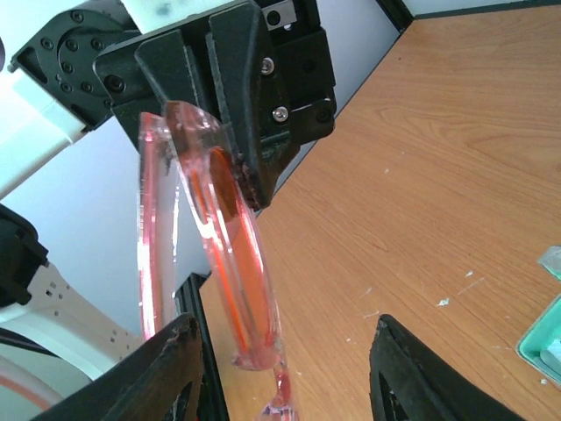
Operator: How far away does pixel (34, 247) sit from the point where this was shot? No need to be exact.
Robot: 350 millimeters
Operator: Need depth of pixel (516, 176) from the camera. No need to be exact.
Robot: 356 millimeters
Operator: depth of pixel (188, 325)
No need to be exact.
Robot: 83 millimeters
Operator: How far is pixel (157, 88) from where the picture was taken? No need to be exact.
Robot: 116 millimeters
Operator: For this image, determine the depth of pixel (495, 327). No need to be exact.
Robot: 302 millimeters
Operator: Give me the depth of pixel (477, 352). No need to be exact.
Robot: 303 millimeters
Operator: Pixel (344, 331) — depth? No need to be exact.
Robot: 418 millimeters
Operator: Could you work out the distance between pixel (495, 327) and pixel (477, 352)? No need to be exact.
Robot: 27 millimeters
